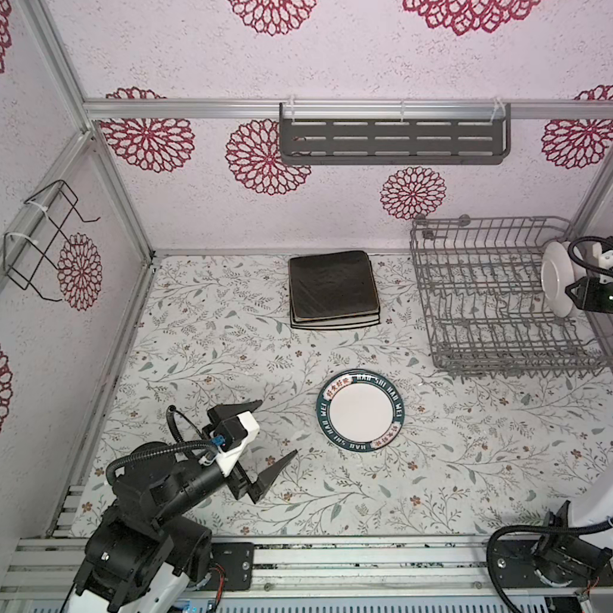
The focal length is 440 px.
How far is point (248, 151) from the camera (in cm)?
104.6
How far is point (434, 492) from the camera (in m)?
0.834
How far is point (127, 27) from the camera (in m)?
0.836
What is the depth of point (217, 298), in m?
1.138
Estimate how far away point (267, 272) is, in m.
1.198
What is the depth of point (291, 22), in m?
0.834
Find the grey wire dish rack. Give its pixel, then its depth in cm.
(481, 280), 118.0 cm
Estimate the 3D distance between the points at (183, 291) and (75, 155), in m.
0.397
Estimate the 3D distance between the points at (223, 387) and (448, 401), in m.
0.491
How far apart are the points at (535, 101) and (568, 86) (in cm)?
6.8
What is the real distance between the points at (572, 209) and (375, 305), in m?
0.601
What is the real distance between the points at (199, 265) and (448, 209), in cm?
69.0
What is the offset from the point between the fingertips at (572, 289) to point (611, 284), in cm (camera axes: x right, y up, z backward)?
1.1, 0.9, 11.7
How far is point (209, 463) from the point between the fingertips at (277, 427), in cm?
13.2
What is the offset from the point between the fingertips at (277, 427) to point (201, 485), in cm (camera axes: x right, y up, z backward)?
-8.7, -4.8, 9.4
